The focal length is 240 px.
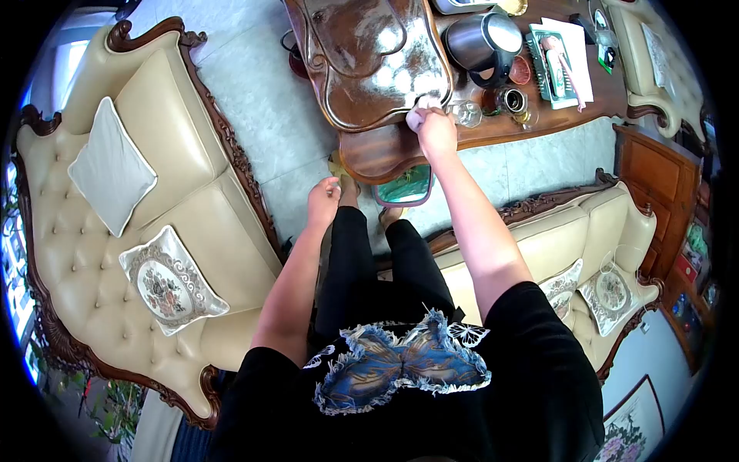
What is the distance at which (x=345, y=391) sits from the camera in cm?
19.3

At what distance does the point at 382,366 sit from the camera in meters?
0.216

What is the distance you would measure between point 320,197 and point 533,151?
1.298m

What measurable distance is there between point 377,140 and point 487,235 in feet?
1.244

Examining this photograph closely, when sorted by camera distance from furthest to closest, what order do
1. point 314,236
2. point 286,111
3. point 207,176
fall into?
point 286,111 > point 207,176 > point 314,236

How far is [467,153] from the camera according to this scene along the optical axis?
3.658 ft

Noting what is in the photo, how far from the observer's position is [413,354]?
22.8 cm

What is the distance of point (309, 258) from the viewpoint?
41.7cm

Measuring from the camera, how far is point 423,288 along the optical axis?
63.6cm

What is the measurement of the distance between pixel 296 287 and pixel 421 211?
1.016 m

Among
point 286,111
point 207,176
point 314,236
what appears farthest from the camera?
point 286,111

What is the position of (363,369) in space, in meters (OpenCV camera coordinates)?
(-0.002, 0.146, 0.216)

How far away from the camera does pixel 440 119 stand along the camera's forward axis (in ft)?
1.305

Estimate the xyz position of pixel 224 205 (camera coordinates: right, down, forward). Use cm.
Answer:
(-47.7, -8.1, 69.4)

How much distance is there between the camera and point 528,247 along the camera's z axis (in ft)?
2.856

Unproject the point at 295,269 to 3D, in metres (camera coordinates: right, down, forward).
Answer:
(-0.123, 0.070, 0.399)

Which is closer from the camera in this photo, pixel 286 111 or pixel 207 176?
pixel 207 176

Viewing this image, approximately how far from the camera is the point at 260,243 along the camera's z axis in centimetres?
80.6

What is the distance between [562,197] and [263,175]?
66.13 inches

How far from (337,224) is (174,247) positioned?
63.3 centimetres

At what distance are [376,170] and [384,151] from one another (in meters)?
0.058
